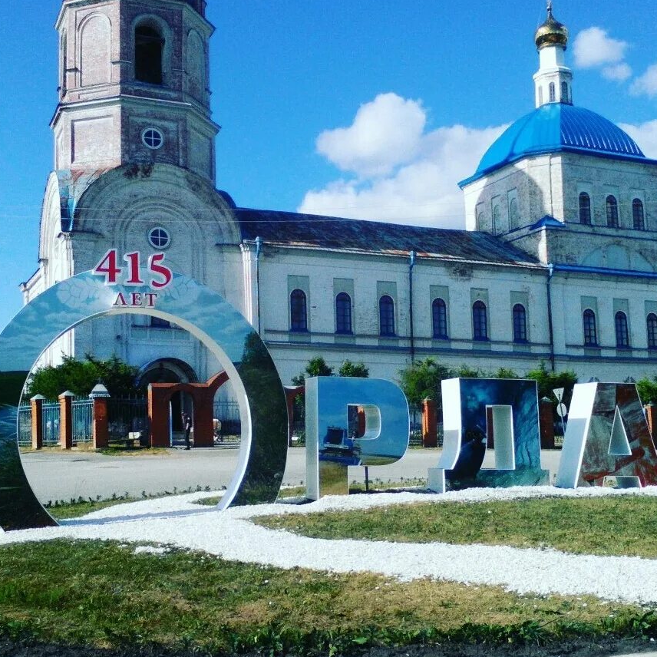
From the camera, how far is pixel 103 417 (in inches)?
1121

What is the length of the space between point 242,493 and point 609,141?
4036 cm

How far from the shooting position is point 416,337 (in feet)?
133

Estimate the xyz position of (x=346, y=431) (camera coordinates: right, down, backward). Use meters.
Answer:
(0.24, 1.39, -12.60)

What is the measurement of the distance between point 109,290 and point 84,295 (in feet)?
0.92

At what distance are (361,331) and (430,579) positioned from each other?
32822 mm

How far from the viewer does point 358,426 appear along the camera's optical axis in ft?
102

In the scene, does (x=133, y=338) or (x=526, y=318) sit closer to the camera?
(x=133, y=338)

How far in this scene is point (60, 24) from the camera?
35904 millimetres

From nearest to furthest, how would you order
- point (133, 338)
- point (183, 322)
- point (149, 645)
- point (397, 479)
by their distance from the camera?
point (149, 645)
point (183, 322)
point (397, 479)
point (133, 338)

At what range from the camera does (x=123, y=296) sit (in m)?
10.9

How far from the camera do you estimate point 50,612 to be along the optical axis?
6235 mm

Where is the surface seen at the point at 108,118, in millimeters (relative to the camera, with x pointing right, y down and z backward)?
(-8130, -7760, -34555)

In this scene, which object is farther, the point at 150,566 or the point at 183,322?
the point at 183,322

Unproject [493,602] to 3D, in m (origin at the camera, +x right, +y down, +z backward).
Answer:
(1.07, 1.78, -6.07)

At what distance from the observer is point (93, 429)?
94.0 ft

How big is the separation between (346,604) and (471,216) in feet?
150

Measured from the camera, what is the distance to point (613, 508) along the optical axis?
36.4 ft

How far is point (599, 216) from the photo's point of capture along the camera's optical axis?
151 feet

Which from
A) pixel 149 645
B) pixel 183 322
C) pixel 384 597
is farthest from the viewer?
pixel 183 322

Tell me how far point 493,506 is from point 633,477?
319 centimetres

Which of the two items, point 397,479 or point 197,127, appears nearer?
point 397,479

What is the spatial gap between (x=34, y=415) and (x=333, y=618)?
2589cm
